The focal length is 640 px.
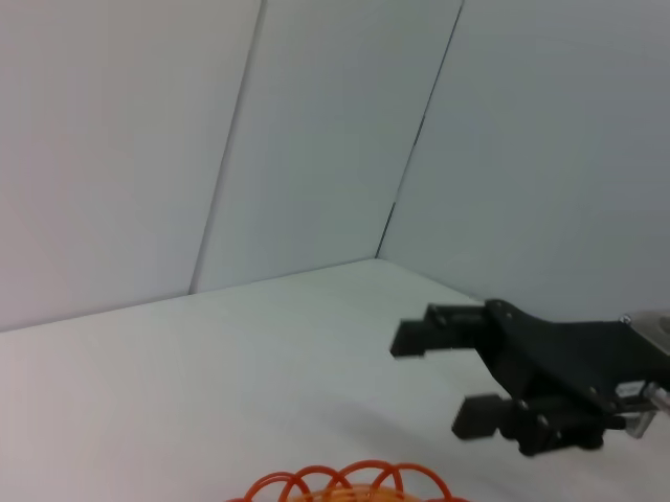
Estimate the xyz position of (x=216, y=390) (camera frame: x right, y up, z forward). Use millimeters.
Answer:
(-80, -98, 459)

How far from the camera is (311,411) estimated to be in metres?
0.471

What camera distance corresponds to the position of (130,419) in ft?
1.313

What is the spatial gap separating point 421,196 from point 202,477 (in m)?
0.597

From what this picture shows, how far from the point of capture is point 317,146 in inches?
26.77

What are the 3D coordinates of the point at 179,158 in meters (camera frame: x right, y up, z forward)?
(-0.121, 0.078, 0.522)

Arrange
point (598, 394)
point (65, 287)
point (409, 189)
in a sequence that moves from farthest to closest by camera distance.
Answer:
point (409, 189), point (65, 287), point (598, 394)

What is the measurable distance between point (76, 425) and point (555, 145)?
0.642m

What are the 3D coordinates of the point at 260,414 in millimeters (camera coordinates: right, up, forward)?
(-47, -112, 446)

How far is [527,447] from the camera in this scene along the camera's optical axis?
12.81 inches

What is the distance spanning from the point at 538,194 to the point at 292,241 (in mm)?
328

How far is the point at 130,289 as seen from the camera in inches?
21.14

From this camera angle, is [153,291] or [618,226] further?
[618,226]

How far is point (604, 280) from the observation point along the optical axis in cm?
78.8

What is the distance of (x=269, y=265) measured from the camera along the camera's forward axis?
2.283ft

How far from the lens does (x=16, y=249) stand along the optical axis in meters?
0.436

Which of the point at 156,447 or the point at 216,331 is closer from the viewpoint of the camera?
the point at 156,447

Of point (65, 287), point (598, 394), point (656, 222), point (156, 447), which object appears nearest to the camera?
point (598, 394)

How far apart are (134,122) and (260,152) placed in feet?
0.501

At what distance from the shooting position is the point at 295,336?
586 mm

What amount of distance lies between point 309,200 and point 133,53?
0.296 m

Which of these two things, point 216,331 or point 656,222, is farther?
point 656,222

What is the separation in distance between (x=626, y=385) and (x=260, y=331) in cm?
32.0
